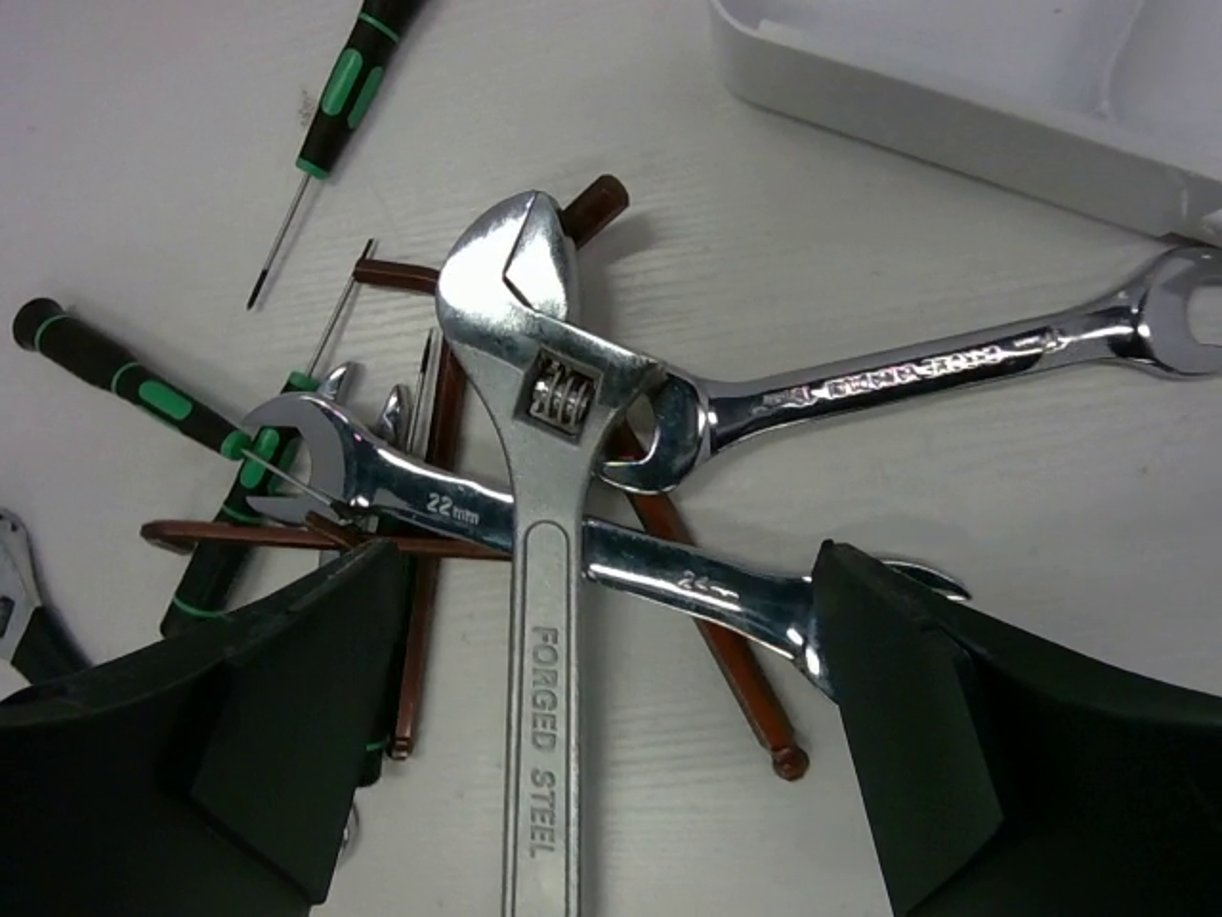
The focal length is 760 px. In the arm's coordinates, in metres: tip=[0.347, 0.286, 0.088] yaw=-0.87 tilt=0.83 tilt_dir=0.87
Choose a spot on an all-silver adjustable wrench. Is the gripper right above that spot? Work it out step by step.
All-silver adjustable wrench: at (506, 285)
Where the gripper would land: (656, 516)
Error right in the picture: about -0.037 m
Error up in the picture: about 0.065 m
Picture right, in the arm's axes = (cos(yaw), sin(yaw)) = (cos(-0.87), sin(-0.87)) = (0.645, -0.764)
Picture up, in the arm's axes = (-sin(yaw), cos(yaw)) = (0.764, 0.645)
Move = error right * picture right + error up * picture up = -0.037 * (0.645, -0.764) + 0.065 * (0.764, 0.645) = (0.026, 0.070) m
Target = tip + move = (0.347, 0.286) + (0.026, 0.070) = (0.373, 0.356) m
Distance to move = sqrt(0.026^2 + 0.070^2) = 0.075 m
Lined up (within 0.02 m)? 0.075 >= 0.02, so no
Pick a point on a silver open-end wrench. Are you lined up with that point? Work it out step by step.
Silver open-end wrench: at (1135, 325)
Where the gripper would land: (656, 516)
Error right in the picture: about 0.130 m
Error up in the picture: about 0.053 m
Picture right, in the arm's axes = (cos(yaw), sin(yaw)) = (cos(-0.87), sin(-0.87)) = (0.645, -0.764)
Picture up, in the arm's axes = (-sin(yaw), cos(yaw)) = (0.764, 0.645)
Move = error right * picture right + error up * picture up = 0.130 * (0.645, -0.764) + 0.053 * (0.764, 0.645) = (0.124, -0.065) m
Target = tip + move = (0.347, 0.286) + (0.124, -0.065) = (0.471, 0.221) m
Distance to move = sqrt(0.124^2 + (-0.065)^2) = 0.140 m
Lined up (within 0.02 m)? 0.140 >= 0.02, so no
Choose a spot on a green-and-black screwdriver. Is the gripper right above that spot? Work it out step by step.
Green-and-black screwdriver: at (358, 71)
Where the gripper would land: (656, 516)
Error right in the picture: about -0.090 m
Error up in the picture: about 0.136 m
Picture right, in the arm's axes = (cos(yaw), sin(yaw)) = (cos(-0.87), sin(-0.87)) = (0.645, -0.764)
Picture up, in the arm's axes = (-sin(yaw), cos(yaw)) = (0.764, 0.645)
Move = error right * picture right + error up * picture up = -0.090 * (0.645, -0.764) + 0.136 * (0.764, 0.645) = (0.046, 0.156) m
Target = tip + move = (0.347, 0.286) + (0.046, 0.156) = (0.393, 0.442) m
Distance to move = sqrt(0.046^2 + 0.156^2) = 0.163 m
Lined up (within 0.02 m)? 0.163 >= 0.02, so no
